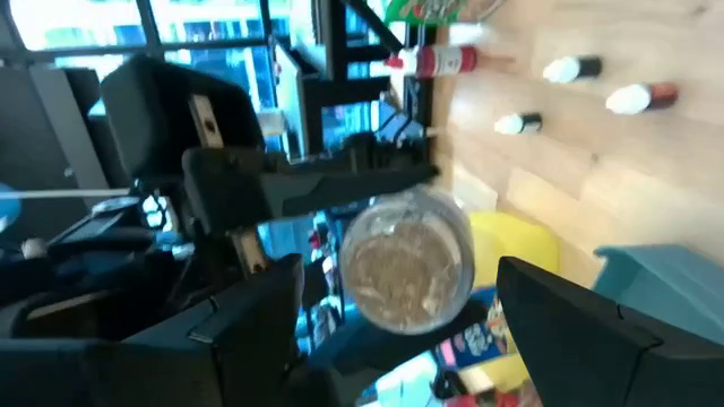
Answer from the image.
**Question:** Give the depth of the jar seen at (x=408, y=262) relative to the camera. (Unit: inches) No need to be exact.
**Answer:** 4

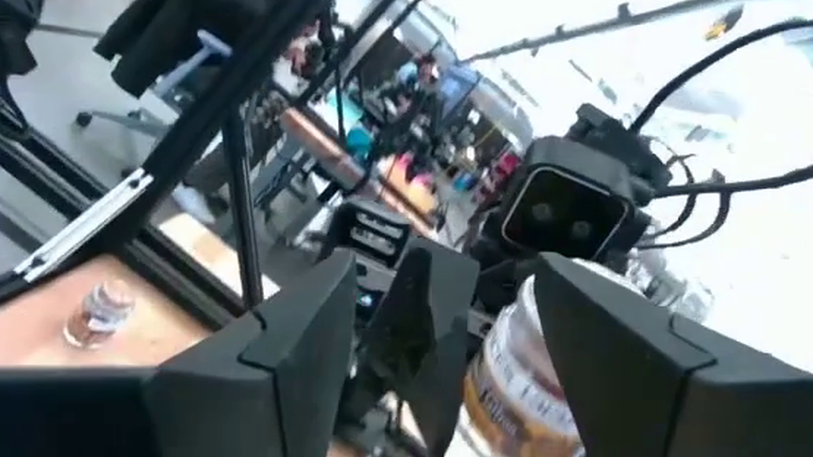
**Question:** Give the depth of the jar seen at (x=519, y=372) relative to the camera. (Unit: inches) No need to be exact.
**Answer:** 5

